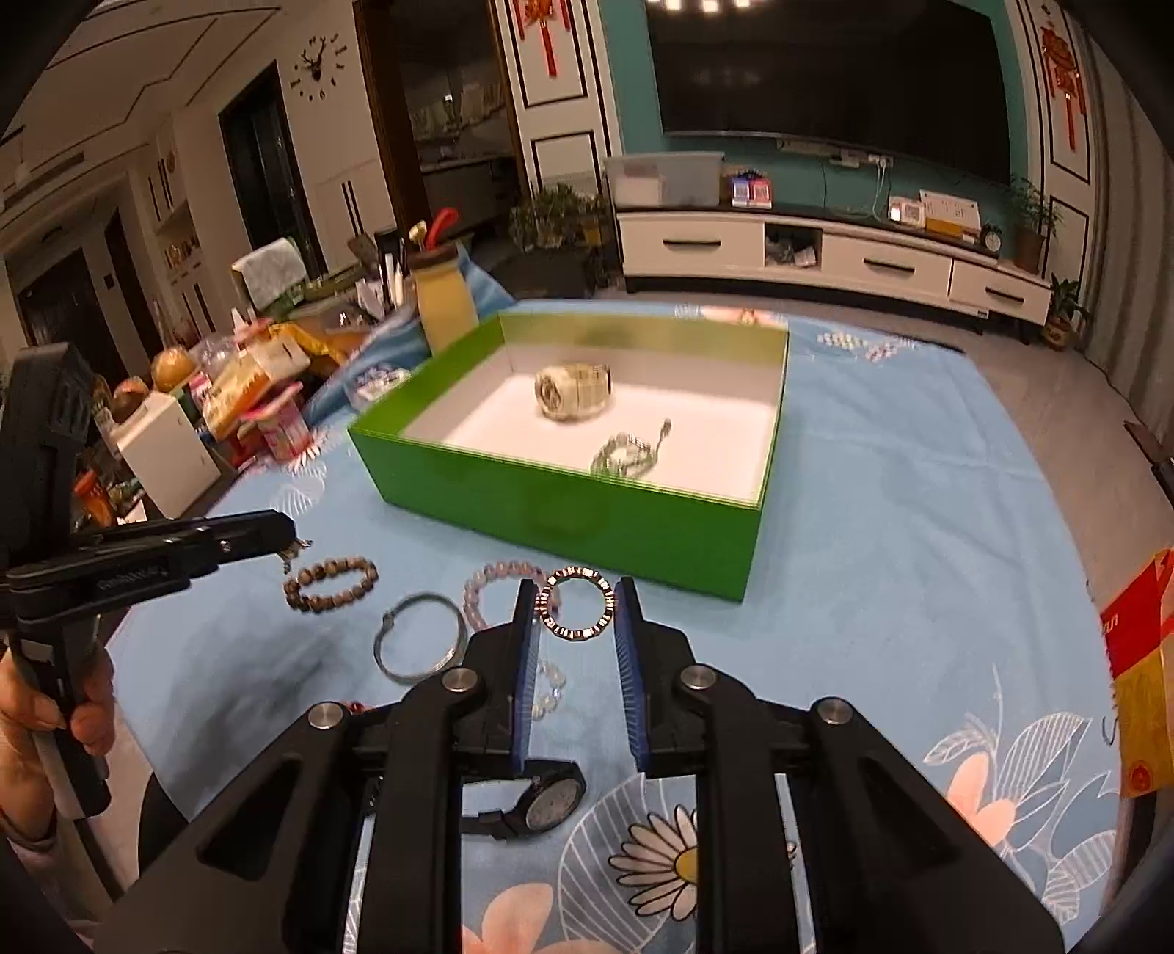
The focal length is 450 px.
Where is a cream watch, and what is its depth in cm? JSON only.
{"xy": [574, 391], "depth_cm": 36.5}
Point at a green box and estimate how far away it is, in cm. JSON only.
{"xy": [558, 506], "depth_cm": 24.0}
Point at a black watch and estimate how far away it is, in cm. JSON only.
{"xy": [544, 800], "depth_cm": 14.6}
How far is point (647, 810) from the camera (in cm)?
15.6
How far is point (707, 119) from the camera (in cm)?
143.3
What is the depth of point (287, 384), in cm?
42.5
